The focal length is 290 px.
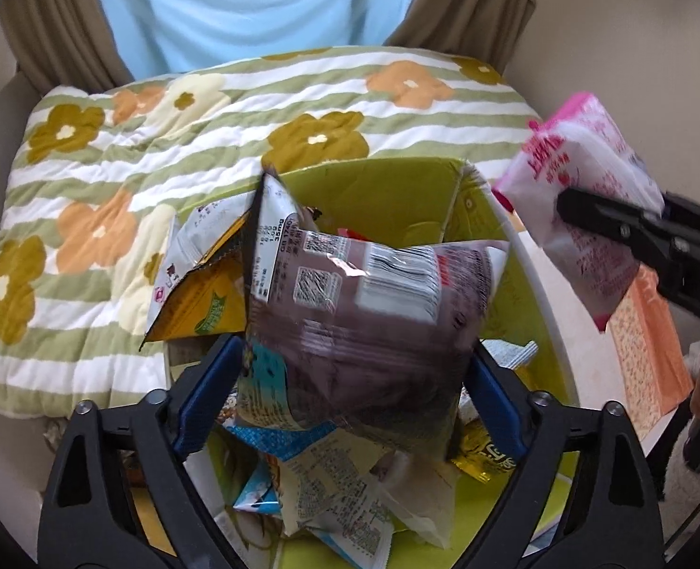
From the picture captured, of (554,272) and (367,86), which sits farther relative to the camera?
(367,86)

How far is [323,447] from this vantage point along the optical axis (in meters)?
0.138

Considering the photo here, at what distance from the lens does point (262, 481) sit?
0.169m

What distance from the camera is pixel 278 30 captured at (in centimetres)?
76.8

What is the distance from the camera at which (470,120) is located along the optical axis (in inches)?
27.81

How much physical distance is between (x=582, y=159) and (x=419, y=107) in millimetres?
746

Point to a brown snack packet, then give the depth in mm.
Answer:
[365,310], 85 mm

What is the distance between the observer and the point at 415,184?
0.767 ft

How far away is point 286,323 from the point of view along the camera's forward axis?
0.090 meters

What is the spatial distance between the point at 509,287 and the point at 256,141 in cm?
64.6

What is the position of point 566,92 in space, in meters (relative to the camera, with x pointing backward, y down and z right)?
(-0.686, -0.704, 0.826)

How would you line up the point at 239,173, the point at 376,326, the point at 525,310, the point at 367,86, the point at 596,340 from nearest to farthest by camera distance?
the point at 376,326 → the point at 525,310 → the point at 596,340 → the point at 239,173 → the point at 367,86

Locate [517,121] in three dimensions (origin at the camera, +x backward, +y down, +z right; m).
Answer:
(-0.727, -0.518, 0.551)

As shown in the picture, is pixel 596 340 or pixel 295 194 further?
pixel 596 340

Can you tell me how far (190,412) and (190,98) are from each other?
0.899 metres

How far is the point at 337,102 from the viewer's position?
0.684 meters

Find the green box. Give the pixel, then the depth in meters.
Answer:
[397,191], 0.238 meters

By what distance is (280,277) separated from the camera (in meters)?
0.091

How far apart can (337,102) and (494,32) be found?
0.880 meters

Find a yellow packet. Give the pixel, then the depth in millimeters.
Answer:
(195, 295), 139 millimeters
